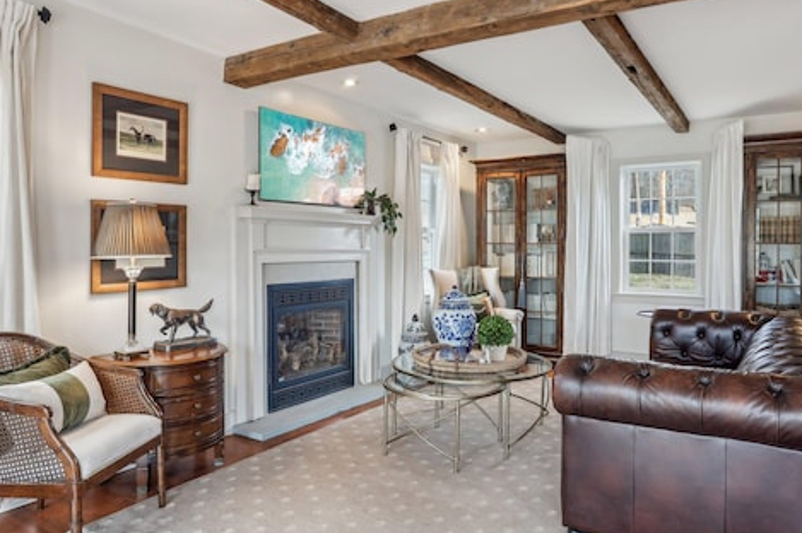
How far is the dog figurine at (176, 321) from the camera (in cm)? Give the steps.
Opposite edges: (148, 310), (213, 304)
Physical size ≈ 35.8 cm
Apparent size = √((213 - 148)² + (310 - 304)²) = 65 px
Focal length ≈ 560 px
Depth = focal length · physical size / apparent size = 560 · 35.8 / 65 = 308.4 cm
